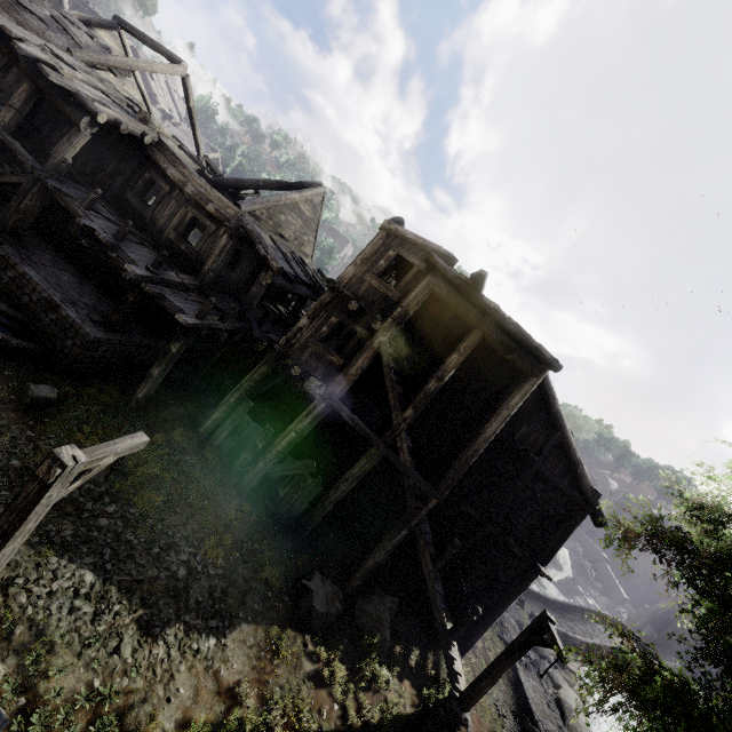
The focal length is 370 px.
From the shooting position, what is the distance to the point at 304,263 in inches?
766

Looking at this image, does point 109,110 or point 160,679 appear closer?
point 160,679

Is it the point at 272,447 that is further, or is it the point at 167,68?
the point at 167,68

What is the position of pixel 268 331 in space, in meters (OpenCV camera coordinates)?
(-4.24, -1.51, 15.88)

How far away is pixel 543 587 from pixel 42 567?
4931cm

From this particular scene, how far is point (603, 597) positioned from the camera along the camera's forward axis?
152ft

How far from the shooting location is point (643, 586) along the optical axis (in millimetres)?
55375

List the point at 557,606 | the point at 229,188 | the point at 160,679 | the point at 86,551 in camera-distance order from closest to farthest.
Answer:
the point at 160,679
the point at 86,551
the point at 229,188
the point at 557,606

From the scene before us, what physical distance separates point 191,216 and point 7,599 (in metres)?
11.9

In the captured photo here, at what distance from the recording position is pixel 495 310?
1120cm

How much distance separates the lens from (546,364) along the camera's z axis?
440 inches

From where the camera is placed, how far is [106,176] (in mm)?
13883

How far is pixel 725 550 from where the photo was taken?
7809mm

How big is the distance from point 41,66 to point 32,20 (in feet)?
24.4

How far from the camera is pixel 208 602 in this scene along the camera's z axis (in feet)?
28.8

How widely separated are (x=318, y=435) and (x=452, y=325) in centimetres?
658

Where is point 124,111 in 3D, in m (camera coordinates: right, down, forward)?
(-8.55, -9.00, 12.94)

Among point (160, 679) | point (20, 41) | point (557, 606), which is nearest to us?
point (160, 679)

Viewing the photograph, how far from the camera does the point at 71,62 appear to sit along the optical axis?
42.4ft

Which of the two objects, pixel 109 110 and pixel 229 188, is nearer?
pixel 109 110

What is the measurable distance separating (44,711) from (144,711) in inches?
61.7

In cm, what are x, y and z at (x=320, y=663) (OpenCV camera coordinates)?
(-117, 773, 949)

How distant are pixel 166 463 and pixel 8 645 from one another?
503 centimetres
